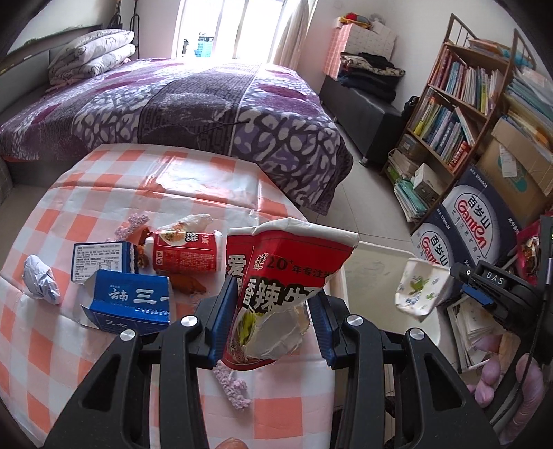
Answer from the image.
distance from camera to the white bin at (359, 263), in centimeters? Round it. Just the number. 41
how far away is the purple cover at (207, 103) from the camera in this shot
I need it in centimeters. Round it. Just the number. 45
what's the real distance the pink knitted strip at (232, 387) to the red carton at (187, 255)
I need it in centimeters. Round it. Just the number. 16
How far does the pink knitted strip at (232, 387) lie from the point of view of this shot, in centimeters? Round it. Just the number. 18
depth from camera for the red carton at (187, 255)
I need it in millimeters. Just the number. 238
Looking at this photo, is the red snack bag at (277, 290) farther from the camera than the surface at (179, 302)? no
